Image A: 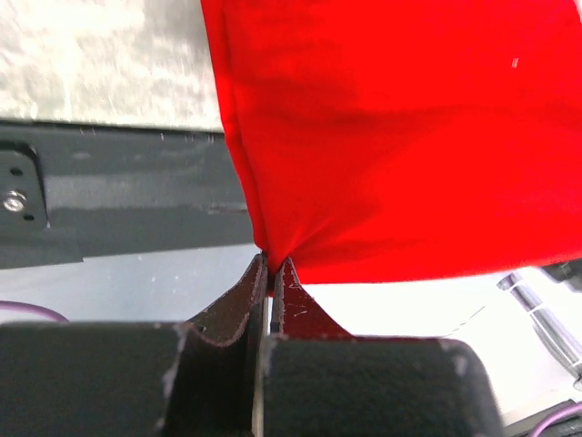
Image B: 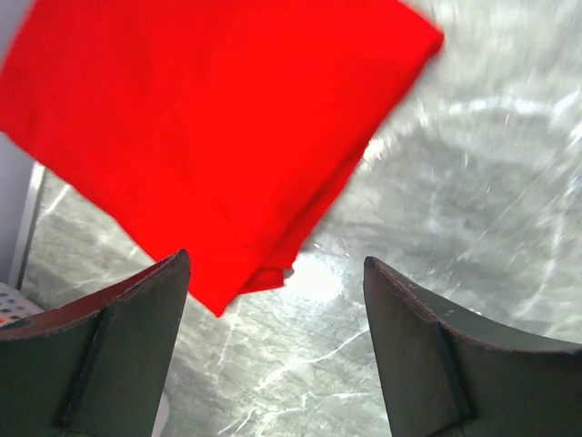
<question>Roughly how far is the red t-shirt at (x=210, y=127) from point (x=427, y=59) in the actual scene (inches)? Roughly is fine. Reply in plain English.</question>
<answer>It comes to 5 inches.</answer>
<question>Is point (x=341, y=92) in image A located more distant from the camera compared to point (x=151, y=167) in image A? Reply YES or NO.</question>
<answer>NO</answer>
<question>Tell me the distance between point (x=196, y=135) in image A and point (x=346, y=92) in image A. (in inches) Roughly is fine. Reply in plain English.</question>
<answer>Estimated: 4 inches.</answer>
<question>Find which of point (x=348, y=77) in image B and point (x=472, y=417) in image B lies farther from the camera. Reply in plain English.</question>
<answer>That's point (x=348, y=77) in image B.</answer>
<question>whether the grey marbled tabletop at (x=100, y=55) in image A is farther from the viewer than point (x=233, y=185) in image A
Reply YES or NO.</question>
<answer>NO</answer>
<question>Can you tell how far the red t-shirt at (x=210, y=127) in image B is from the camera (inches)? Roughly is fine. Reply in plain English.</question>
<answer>I'd say 8 inches.</answer>
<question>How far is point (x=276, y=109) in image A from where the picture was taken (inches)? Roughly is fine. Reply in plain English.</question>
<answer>About 8 inches.</answer>
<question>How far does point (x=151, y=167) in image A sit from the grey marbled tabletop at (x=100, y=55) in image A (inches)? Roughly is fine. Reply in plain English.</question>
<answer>About 3 inches, straight-line.</answer>
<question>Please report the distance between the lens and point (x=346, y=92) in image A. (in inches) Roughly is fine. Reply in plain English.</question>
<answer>The depth is 9 inches.</answer>
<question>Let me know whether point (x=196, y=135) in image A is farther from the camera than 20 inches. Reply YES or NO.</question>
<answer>NO</answer>
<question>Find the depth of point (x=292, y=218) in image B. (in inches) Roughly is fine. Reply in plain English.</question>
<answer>Maybe 9 inches.</answer>
